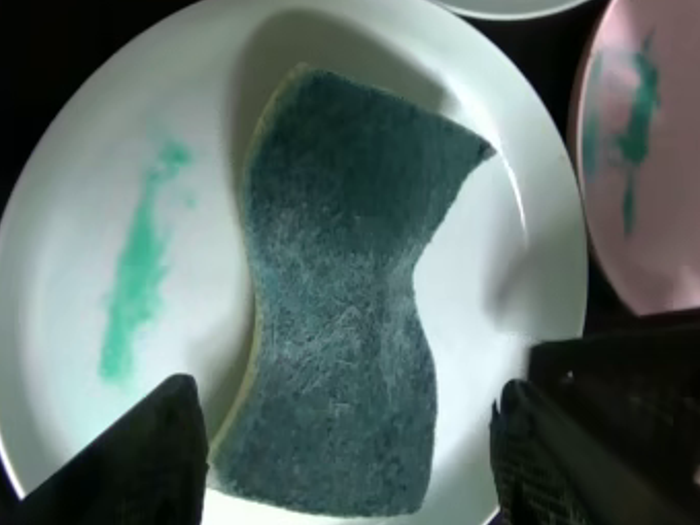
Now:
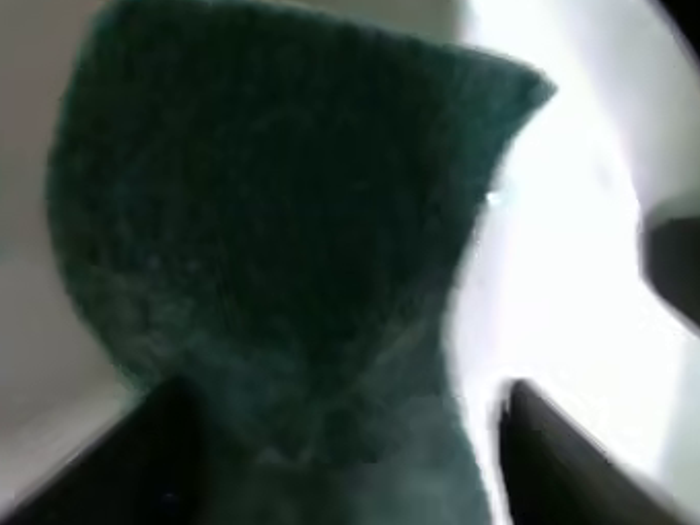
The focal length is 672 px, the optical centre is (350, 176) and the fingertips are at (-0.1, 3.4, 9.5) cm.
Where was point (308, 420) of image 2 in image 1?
[372, 293]
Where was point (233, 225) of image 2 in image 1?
[349, 192]
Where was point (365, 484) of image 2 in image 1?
[384, 332]
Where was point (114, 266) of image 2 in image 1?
[280, 205]
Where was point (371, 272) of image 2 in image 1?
[403, 227]
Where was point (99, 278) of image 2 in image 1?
[270, 210]
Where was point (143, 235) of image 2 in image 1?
[301, 191]
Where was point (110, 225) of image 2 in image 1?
[285, 183]
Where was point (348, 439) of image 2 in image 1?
[383, 306]
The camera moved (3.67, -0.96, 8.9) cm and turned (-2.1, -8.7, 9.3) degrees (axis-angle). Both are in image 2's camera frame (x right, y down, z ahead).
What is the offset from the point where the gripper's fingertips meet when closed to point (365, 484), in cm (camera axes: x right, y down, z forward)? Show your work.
Same point in image 1: (384, 332)
Lens distortion: small
Corrected for the turn = (384, 332) rotated by (2.1, 8.7, -9.3) degrees = (510, 293)
Shift in y = 293 − 484 = -191 px
Pixels from centre = 293 − 176 = 117 px
Depth = (focal length × move down − pixels from centre × move ahead) ÷ shift = (672 × (-0.96) − 117 × 8.9) ÷ (-191) = (-645.12 − 1041.3) ÷ (-191) = -1686.42 ÷ (-191) = 8.8 cm
Right of the camera = (x − centre x) × depth ÷ focal length = (365 − 350) × 8.8 ÷ 672 = 0.2 cm
Down from the camera = (y − centre y) × depth ÷ focal length = (484 − 176) × 8.8 ÷ 672 = 4.0 cm
Offset = (right, down, depth) − fingertips = (0.2, 4.0, 8.8) − (-0.1, 3.4, 9.5) = (0.3, 0.6, -0.7) cm
Between the fingers? yes
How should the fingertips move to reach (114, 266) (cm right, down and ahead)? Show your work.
Same point in image 1: (280, 205)
Lens distortion: small
Corrected for the turn = (280, 205) rotated by (2.1, 8.7, -9.3) degrees = (385, 183)
Shift in x = 385 − 114 = 271 px
Pixels from centre = 385 − 350 = 35 px
Depth = (focal length × move right − pixels from centre × move ahead) ÷ shift = (672 × 3.67 − 35 × 8.9) ÷ 271 = (2466.24 − 311.5) ÷ 271 = 2154.74 ÷ 271 = 8.0 cm
Right of the camera = (x − centre x) × depth ÷ focal length = (114 − 350) × 8.0 ÷ 672 = -2.8 cm
Down from the camera = (y − centre y) × depth ÷ focal length = (266 − 176) × 8.0 ÷ 672 = 1.1 cm
Offset = (right, down, depth) − fingertips = (-2.8, 1.1, 8.0) − (-0.1, 3.4, 9.5) = (-2.7, -2.3, -1.5) cm
Between the fingers? no
